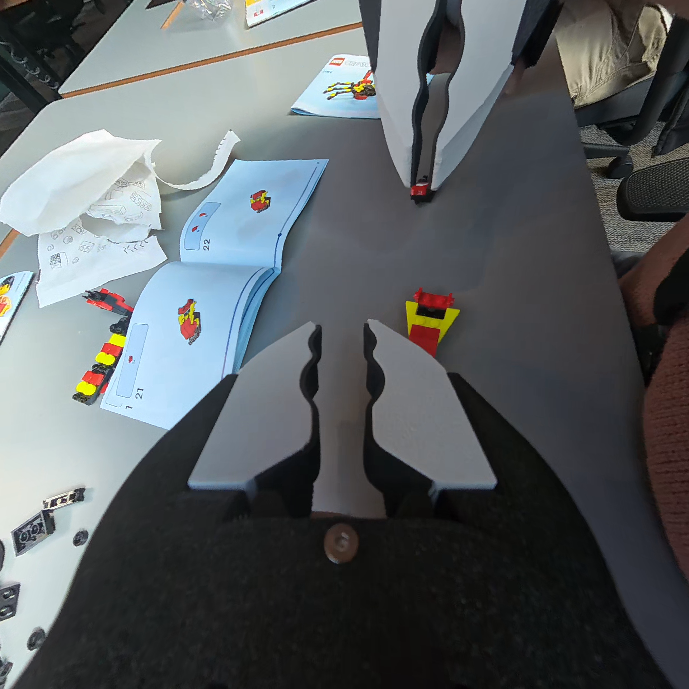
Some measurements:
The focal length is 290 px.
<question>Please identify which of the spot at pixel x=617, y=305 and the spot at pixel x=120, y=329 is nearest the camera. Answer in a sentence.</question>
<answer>The spot at pixel x=617, y=305 sits closer.</answer>
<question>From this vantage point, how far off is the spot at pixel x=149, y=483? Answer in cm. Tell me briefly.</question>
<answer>Maybe 6.2 centimeters.</answer>
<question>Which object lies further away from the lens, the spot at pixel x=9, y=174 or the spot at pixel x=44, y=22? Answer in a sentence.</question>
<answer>The farther one is the spot at pixel x=44, y=22.</answer>
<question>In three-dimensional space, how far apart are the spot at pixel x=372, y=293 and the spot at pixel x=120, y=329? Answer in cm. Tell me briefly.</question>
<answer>About 19.5 centimeters.</answer>
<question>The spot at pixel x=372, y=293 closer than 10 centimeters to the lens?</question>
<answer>nope</answer>
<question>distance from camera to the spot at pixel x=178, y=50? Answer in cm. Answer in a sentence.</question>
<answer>I'd estimate 46.6 centimeters.</answer>
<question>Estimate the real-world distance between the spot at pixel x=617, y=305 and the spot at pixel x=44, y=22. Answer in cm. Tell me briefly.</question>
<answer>272.7 centimeters</answer>
